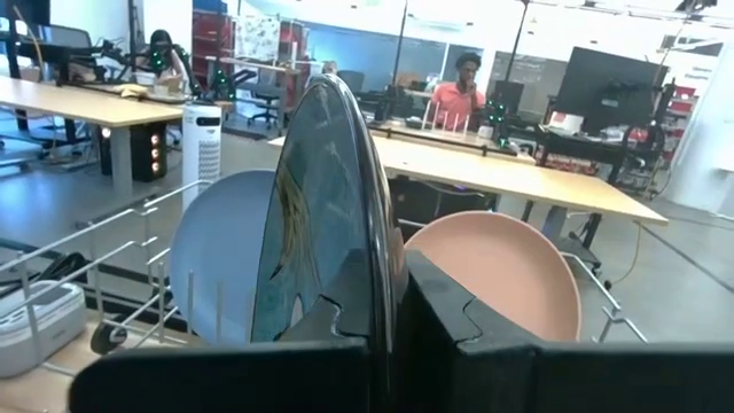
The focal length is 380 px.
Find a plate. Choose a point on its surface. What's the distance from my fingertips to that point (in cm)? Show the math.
Where the fingertips would meet: pixel (401, 268), depth ≈ 10.9 cm
Plate: pixel (493, 252), depth ≈ 39.9 cm
Forward = object depth - fingertip depth = 39.9 - 10.9 = 29.0 cm
Right of the fingertips ≈ 12.7 cm
Down from the fingertips ≈ 3.3 cm
Distance = sqrt(forward^2 + right^2 + down^2) = sqrt(29.0^2 + 12.7^2 + 3.3^2) = 31.8 cm
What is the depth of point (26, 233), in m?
2.250
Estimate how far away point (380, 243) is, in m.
0.079
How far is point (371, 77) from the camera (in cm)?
446.6
